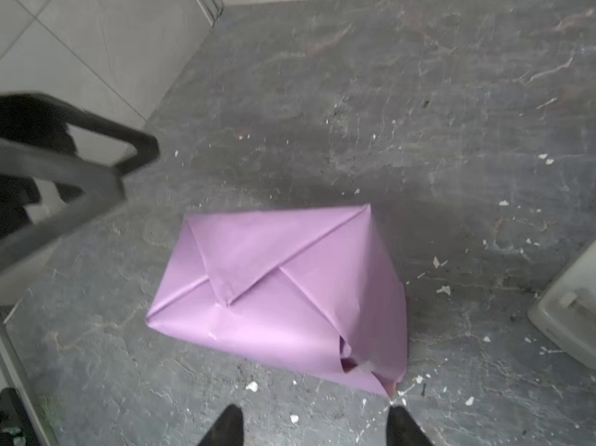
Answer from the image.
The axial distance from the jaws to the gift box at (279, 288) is 6.7 cm.
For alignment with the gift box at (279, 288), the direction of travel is left.
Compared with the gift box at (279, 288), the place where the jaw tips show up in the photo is lower.
